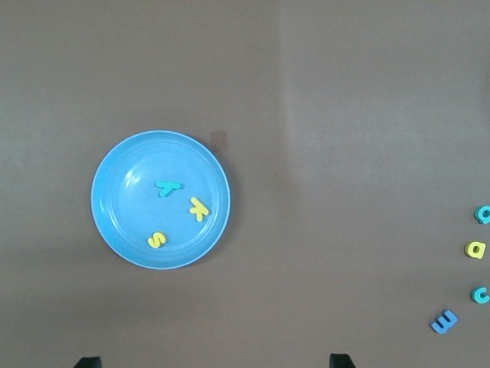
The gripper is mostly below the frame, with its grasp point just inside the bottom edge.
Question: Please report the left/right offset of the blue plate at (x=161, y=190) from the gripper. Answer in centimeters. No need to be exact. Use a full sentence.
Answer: With respect to the gripper tips, the lateral displacement of the blue plate at (x=161, y=190) is 11 centimeters to the left.

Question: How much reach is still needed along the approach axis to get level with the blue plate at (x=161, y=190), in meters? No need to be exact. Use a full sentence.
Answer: Measured along the approach axis, the fingertips are short of the blue plate at (x=161, y=190) by 0.41 meters.

